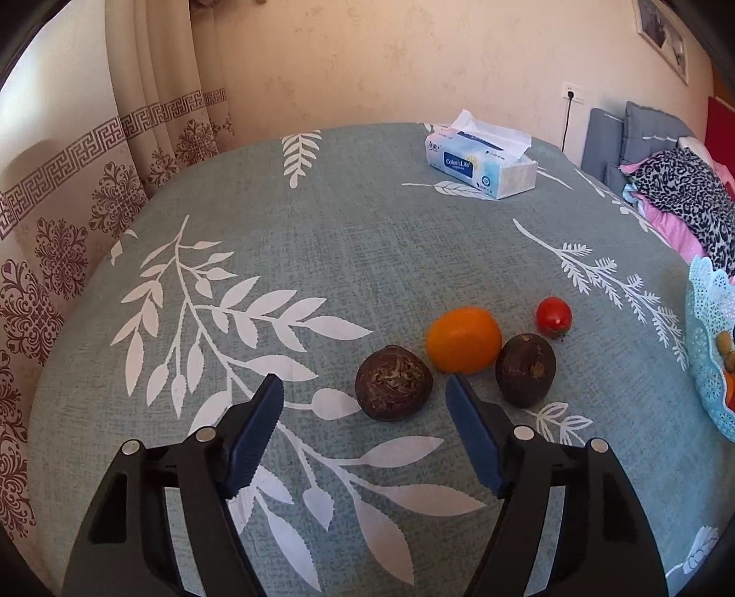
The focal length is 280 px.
Depth-wise, which is further back, the surface at (443, 457) or the surface at (589, 357)?
(a) the surface at (443, 457)
(b) the surface at (589, 357)
b
I'd like the distance from the camera to the surface at (152, 396).
(a) 14.1 cm
(b) 8.1 cm
(c) 4.7 cm
a
How far from the camera would you say the surface at (510, 370) is?
(a) 12.7 cm
(b) 5.9 cm
a
Where along the depth axis is the surface at (310, 218), counting from the camera?
(a) 26.2 cm
(b) 51.5 cm
a
At what distance from the camera does the surface at (199, 129) appear?
(a) 13.0 cm
(b) 49.7 cm
(c) 25.4 cm
(d) 6.6 cm
b
What's the 3D distance the surface at (199, 129) to the surface at (510, 370)?
(a) 151.1 cm
(b) 74.8 cm
b
For the log: distance between the surface at (589, 357) and the surface at (310, 218)?
(a) 10.5 cm
(b) 16.8 cm
(c) 26.6 cm
(d) 6.6 cm
c
